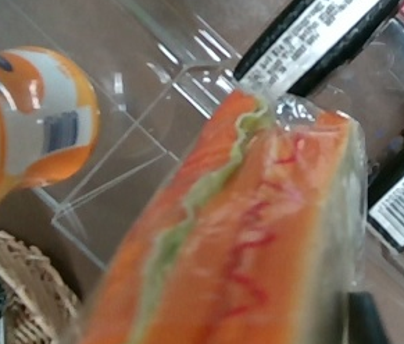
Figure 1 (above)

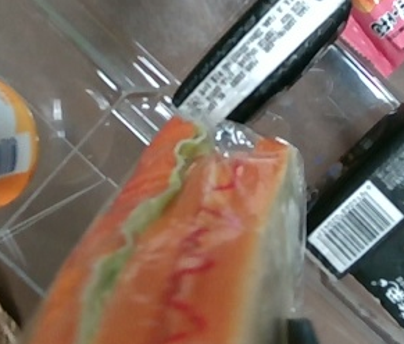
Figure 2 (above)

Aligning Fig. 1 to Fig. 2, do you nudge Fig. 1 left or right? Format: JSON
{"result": "left"}
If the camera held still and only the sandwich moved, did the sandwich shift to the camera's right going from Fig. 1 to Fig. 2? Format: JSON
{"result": "no"}
